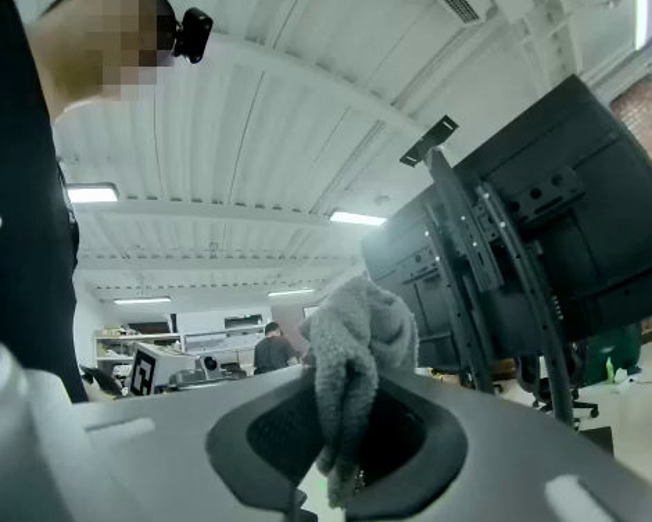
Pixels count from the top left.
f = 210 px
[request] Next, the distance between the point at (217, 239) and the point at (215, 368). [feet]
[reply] about 10.6 ft
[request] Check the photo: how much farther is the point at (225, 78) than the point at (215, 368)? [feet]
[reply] about 2.9 ft
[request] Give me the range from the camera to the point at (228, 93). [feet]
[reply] about 4.1 ft
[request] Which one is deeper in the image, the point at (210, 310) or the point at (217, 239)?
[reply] the point at (210, 310)
